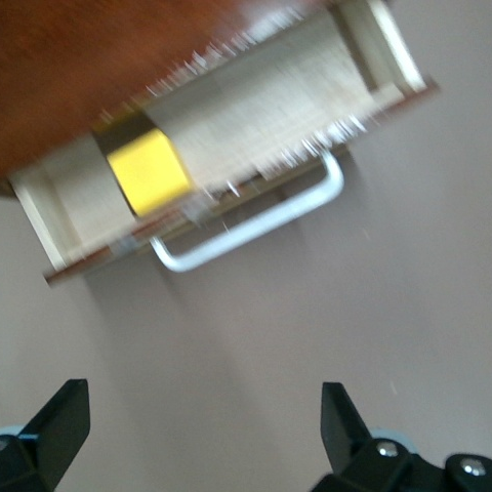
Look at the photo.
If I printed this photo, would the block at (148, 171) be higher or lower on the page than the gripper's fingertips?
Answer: The block at (148, 171) is higher in the photo.
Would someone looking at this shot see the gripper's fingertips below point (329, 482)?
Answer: No.
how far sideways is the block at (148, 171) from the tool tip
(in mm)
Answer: Lining my fingers up with the block at (148, 171) takes a sideways move of 58 millimetres left.
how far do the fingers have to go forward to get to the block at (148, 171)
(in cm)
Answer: The gripper's remaining advance to be level with the block at (148, 171) is 16.8 centimetres.
